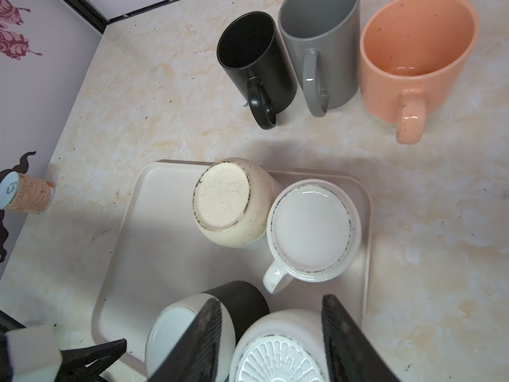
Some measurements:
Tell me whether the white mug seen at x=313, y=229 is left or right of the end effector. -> right
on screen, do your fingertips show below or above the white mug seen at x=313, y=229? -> below
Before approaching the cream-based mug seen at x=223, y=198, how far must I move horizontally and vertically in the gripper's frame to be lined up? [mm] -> left 43 millimeters, then down 26 millimeters
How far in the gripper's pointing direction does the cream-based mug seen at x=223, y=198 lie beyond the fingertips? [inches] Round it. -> 5 inches
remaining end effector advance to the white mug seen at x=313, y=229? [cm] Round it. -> 9 centimeters
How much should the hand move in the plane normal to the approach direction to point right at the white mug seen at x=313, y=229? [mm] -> right 39 millimeters, then down 32 millimeters
